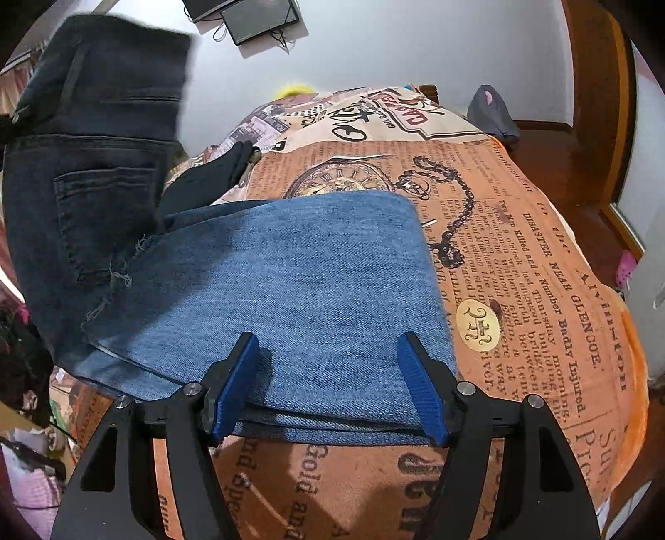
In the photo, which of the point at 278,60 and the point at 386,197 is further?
the point at 278,60

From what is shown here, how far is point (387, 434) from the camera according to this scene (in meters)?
0.092

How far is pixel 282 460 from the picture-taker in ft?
0.294

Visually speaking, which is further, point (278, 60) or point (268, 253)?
point (278, 60)

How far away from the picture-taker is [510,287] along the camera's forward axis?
15.9 centimetres

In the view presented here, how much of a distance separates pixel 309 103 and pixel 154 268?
2.272 feet

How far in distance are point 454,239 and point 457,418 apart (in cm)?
18.2

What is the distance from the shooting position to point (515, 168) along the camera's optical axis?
0.269 m

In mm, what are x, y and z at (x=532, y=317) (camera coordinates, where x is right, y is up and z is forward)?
(145, -29, 135)

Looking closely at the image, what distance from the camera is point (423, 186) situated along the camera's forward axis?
27.4 cm

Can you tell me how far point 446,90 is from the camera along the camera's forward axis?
116.2 cm

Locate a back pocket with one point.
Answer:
(107,214)

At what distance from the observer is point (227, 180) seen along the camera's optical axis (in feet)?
1.287

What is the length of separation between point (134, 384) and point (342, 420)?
13.7 centimetres

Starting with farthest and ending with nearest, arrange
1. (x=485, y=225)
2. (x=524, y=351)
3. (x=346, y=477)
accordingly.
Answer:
(x=485, y=225), (x=524, y=351), (x=346, y=477)

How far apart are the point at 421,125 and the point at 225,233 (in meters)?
0.364

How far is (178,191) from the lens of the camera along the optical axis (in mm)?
457

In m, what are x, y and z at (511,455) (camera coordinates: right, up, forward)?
(0.058, -0.056, 0.049)

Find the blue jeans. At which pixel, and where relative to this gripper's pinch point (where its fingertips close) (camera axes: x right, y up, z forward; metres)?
(291, 287), offset (-0.021, 0.030, 0.018)

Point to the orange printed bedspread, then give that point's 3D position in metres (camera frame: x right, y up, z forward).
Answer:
[520,258], at (0.170, 0.016, 0.177)
